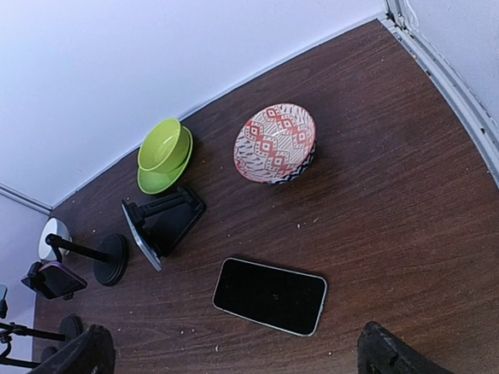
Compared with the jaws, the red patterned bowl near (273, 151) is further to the right in the image.
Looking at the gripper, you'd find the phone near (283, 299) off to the right in this shot.
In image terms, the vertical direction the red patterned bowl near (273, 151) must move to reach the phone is down.
